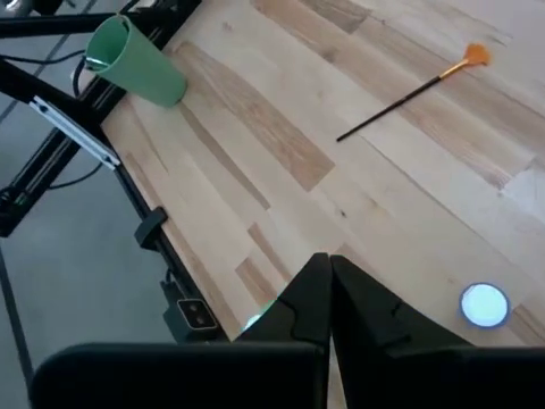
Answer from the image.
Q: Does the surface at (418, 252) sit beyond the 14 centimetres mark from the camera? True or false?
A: True
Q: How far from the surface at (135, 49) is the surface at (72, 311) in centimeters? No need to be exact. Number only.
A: 172
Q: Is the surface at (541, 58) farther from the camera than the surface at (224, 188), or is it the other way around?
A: surface at (224, 188)
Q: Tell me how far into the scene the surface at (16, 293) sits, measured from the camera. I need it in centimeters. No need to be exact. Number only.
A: 211
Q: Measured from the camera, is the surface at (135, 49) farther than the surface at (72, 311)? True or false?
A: False
